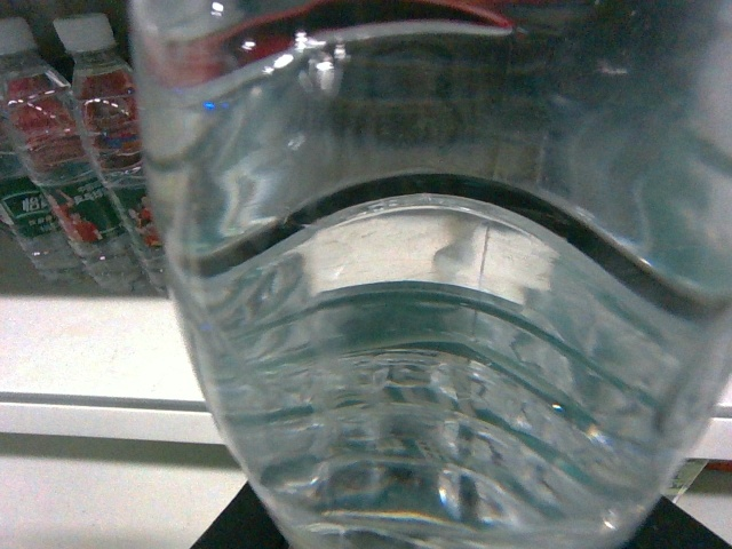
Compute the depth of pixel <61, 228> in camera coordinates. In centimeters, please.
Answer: It's 40.7 centimeters away.
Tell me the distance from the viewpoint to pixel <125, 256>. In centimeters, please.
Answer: The depth is 40.6 centimeters.
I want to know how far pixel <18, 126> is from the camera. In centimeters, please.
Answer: Roughly 32.4 centimeters from the viewpoint.
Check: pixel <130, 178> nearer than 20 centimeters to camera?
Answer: No.
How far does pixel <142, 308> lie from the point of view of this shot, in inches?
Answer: 16.2 inches from the camera.
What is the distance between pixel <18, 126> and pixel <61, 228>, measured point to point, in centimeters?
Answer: About 10.7 centimeters apart.
